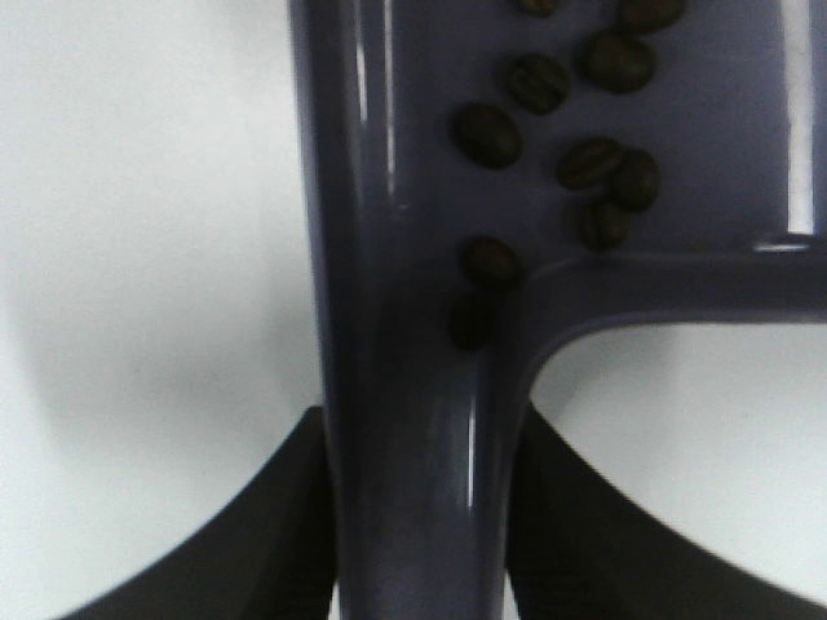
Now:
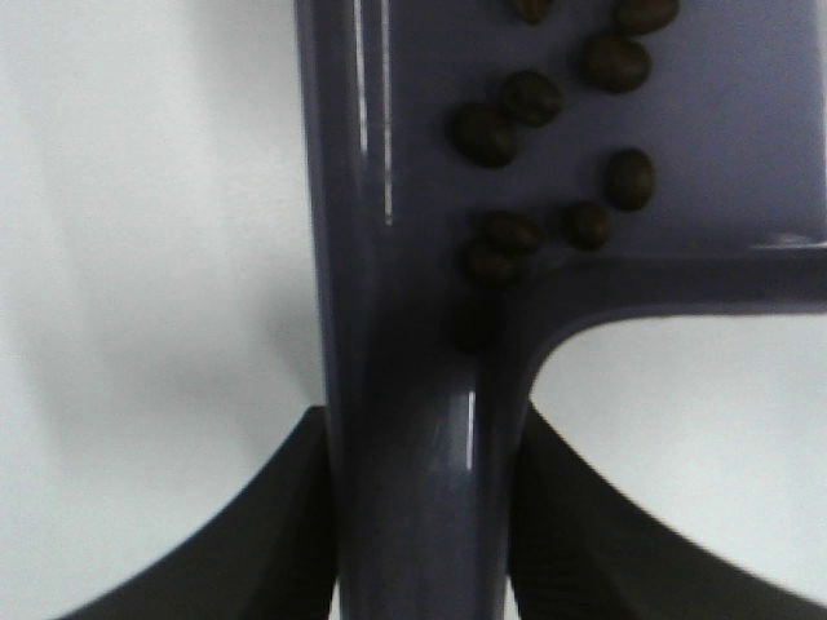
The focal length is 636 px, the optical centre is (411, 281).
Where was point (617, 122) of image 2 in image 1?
moved
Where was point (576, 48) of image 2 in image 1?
moved
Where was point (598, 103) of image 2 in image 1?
moved
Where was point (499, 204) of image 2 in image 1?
moved
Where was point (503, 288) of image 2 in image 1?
moved
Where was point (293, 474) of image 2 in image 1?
on the gripper
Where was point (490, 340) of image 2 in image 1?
moved
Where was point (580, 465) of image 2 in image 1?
on the gripper
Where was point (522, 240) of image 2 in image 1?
moved
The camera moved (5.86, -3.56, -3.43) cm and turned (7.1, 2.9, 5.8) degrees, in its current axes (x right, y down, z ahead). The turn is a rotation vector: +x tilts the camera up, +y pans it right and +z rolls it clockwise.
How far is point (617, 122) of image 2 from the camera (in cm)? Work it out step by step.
Same point in image 1: it moved, so can't triangulate
Depth by eye ≈ 10.9 cm
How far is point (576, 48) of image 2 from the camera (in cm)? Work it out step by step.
Same point in image 1: it moved, so can't triangulate
Depth by eye ≈ 10.6 cm
